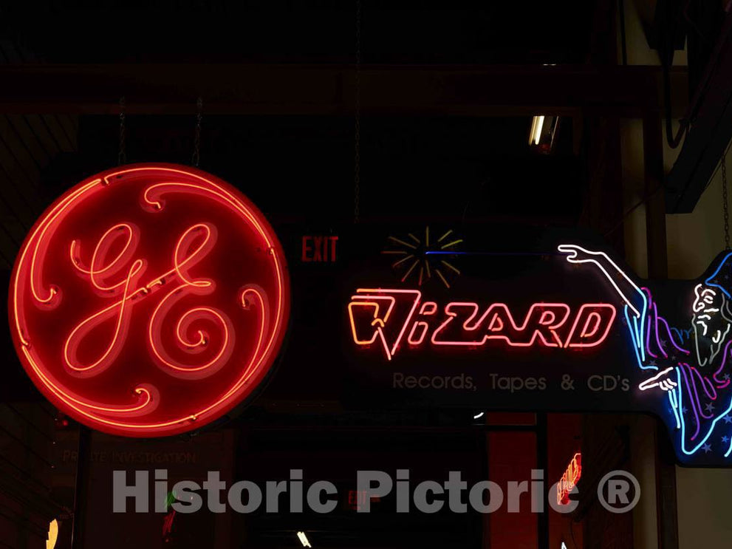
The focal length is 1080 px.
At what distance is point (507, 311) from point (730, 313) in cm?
109

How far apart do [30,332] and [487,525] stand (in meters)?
4.89

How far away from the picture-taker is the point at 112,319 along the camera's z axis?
5100mm

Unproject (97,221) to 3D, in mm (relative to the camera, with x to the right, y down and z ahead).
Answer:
(-1300, -258, 5257)

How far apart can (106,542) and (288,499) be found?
1560 mm

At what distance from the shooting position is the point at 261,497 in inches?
352

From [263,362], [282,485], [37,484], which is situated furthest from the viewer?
[282,485]

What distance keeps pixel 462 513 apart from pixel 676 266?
3.69 metres

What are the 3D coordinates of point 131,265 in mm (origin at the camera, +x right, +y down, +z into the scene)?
(-1126, -42, 5197)

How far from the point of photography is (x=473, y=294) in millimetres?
5332

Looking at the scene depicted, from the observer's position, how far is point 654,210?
18.6 ft

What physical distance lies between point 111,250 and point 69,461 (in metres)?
3.59

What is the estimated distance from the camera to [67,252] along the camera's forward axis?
520 centimetres

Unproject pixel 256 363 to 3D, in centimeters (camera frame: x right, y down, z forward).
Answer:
(-49, 40, 485)

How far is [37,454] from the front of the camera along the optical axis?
750cm

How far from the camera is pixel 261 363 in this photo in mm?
4840

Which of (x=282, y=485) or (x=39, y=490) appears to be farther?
(x=282, y=485)

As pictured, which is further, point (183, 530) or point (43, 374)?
point (183, 530)

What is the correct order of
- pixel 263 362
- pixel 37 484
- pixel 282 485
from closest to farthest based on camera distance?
1. pixel 263 362
2. pixel 37 484
3. pixel 282 485

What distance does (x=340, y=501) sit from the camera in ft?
29.1

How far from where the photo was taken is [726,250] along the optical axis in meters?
5.36

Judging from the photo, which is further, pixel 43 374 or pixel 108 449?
pixel 108 449

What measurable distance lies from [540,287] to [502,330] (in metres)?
0.29
